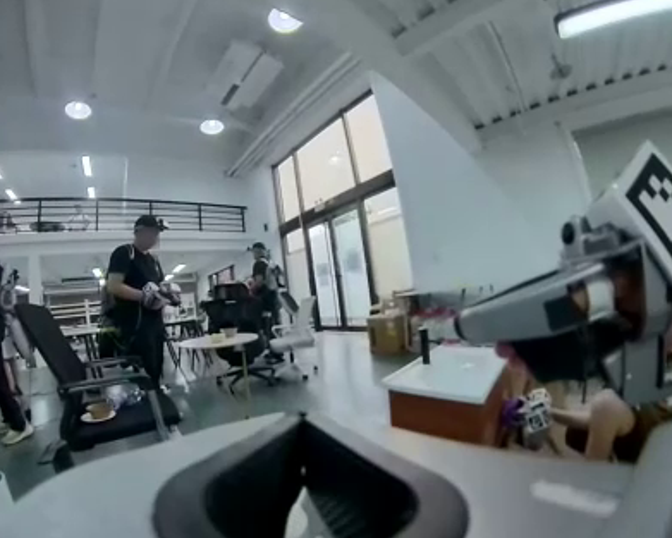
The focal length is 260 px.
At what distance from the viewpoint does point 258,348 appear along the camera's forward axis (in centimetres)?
226.1

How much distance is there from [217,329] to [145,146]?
5.12 meters

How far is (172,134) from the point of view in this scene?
4.84 metres

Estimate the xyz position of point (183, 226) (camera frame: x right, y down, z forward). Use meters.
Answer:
(-3.420, -1.027, 5.197)

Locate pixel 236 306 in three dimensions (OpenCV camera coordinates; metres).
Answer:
(-0.839, 0.319, 2.067)

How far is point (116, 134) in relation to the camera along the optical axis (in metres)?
4.03

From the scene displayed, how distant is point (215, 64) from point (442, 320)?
5.43 m

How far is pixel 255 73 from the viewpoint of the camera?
146.62 inches

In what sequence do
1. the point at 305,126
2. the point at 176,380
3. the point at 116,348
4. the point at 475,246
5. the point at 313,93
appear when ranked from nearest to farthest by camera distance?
1. the point at 116,348
2. the point at 176,380
3. the point at 475,246
4. the point at 313,93
5. the point at 305,126

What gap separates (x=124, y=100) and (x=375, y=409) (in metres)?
6.54

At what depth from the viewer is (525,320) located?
14.4 centimetres

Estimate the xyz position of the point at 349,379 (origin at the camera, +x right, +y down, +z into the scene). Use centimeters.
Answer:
(15.2, 105.3, 238.0)

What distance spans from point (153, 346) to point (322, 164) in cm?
457.6

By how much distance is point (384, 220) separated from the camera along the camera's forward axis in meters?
4.32

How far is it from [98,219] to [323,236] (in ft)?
15.71

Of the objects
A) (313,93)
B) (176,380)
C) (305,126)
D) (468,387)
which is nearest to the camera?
(468,387)

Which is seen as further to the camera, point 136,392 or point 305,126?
point 305,126

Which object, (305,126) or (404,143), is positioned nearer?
(404,143)

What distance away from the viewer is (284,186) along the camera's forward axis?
5782mm

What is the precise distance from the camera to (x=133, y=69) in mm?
3151

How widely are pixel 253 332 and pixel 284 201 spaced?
4185mm

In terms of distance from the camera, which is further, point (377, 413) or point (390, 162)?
point (390, 162)

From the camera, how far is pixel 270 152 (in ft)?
18.00
